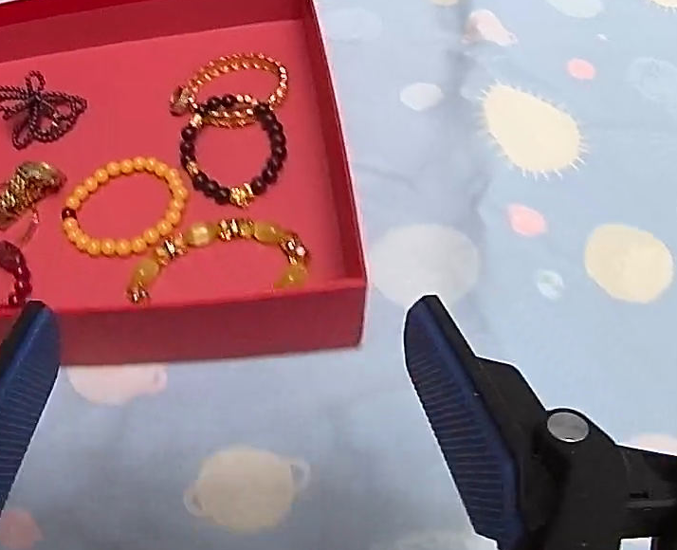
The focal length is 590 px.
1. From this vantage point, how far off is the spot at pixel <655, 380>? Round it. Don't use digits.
Nine inches
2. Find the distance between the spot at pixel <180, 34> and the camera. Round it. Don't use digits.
Fourteen inches
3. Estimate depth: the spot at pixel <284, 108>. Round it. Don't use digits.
Twelve inches
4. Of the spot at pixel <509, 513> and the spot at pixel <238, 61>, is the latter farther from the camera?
Yes
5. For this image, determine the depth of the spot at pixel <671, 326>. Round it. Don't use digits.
Nine inches
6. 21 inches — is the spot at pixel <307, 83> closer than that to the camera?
Yes
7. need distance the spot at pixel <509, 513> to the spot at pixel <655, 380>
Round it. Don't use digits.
Seven inches
